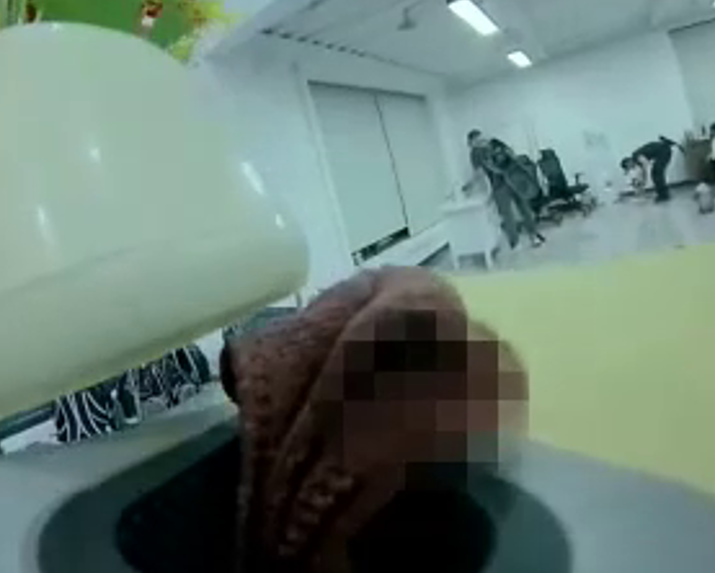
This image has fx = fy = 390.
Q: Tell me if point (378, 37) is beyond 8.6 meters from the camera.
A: No.
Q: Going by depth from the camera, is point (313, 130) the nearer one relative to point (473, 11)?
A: No.
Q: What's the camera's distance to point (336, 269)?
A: About 3.97 meters from the camera.
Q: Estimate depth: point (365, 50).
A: Its depth is about 4.22 meters.
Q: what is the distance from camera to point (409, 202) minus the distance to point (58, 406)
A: 3.72 meters more distance.
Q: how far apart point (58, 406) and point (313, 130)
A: approx 3.23 meters
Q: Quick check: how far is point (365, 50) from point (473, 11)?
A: It comes to 1.78 meters.
